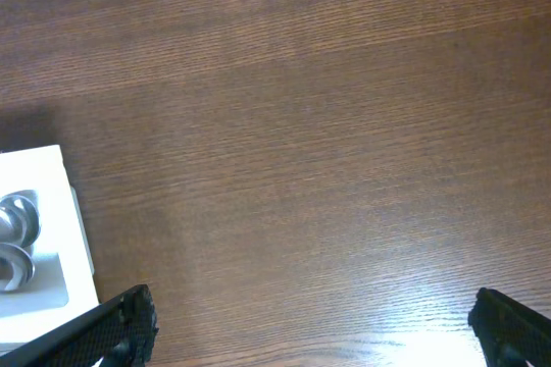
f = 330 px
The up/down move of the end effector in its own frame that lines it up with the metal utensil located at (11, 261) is 3.4 inches down.
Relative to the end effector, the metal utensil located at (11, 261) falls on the left.
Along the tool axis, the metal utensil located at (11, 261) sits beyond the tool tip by 5.0 inches.
